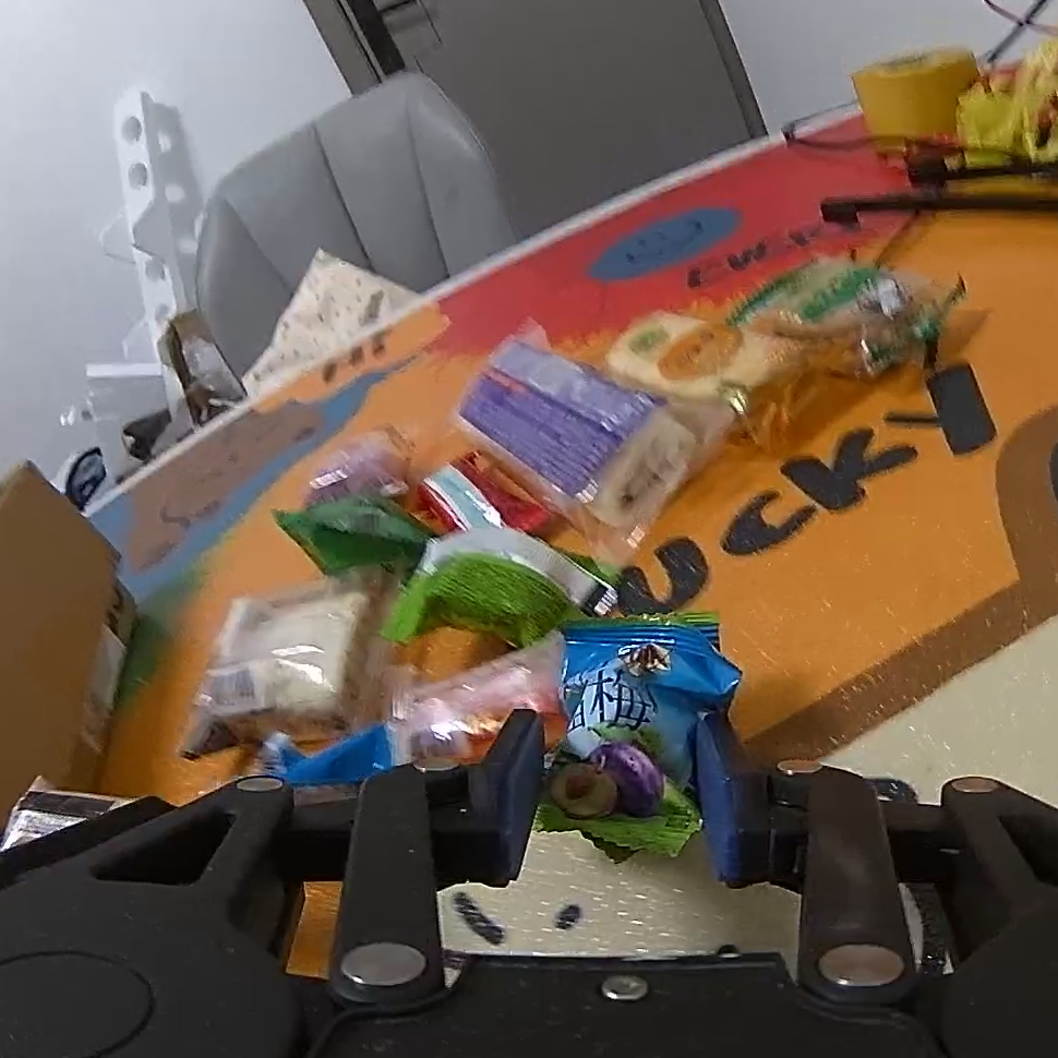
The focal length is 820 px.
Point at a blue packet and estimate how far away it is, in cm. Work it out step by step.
Pixel: (640, 678)
Edges: (564, 702), (729, 702)
Span in the image = 729 - 564 = 165 px
True span ≈ 3.0 cm
Depth = focal length * true span / span in the image = 820 * 3.0 / 165 = 14.9 cm
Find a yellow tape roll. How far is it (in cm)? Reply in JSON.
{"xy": [906, 97], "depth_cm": 40.8}
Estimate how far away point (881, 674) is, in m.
0.185
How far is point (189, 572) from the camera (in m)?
0.386
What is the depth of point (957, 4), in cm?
87.4
